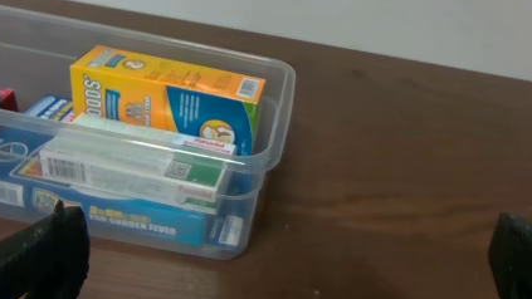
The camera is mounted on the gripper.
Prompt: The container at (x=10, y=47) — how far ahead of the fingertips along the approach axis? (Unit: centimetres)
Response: 24.9 centimetres from the fingertips.

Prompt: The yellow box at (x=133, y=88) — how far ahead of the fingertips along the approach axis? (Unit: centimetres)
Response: 20.3 centimetres from the fingertips.

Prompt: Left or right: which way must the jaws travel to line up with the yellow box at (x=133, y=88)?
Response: The yellow box at (x=133, y=88)? left.

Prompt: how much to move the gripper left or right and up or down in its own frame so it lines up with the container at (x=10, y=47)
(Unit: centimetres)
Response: To center the container at (x=10, y=47) on the tool axis, the gripper moves 23.2 centimetres left and 3.3 centimetres down.

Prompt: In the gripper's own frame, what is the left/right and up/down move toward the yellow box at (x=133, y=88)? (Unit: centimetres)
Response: Move the gripper 11.5 centimetres left and 5.1 centimetres down.

